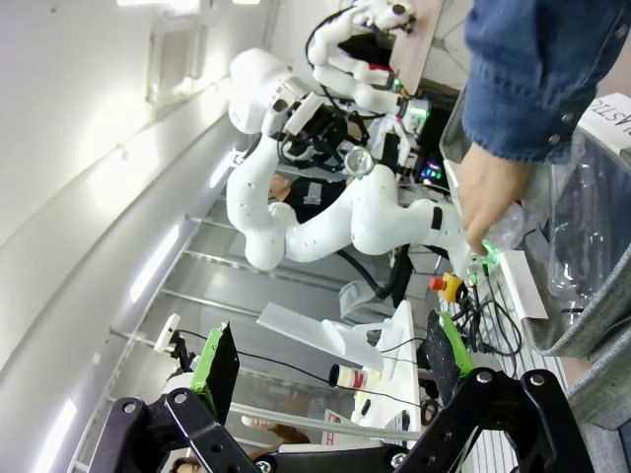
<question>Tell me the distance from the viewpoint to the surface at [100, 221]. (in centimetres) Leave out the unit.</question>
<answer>217.1</answer>
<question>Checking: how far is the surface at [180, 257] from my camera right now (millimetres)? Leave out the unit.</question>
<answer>3337</answer>
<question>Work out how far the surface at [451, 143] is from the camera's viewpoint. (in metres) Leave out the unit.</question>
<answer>0.734</answer>
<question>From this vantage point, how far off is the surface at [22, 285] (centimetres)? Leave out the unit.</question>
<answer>148.6</answer>
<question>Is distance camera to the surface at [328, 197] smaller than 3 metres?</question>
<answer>yes</answer>
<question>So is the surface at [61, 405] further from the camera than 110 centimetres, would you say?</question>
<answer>yes</answer>
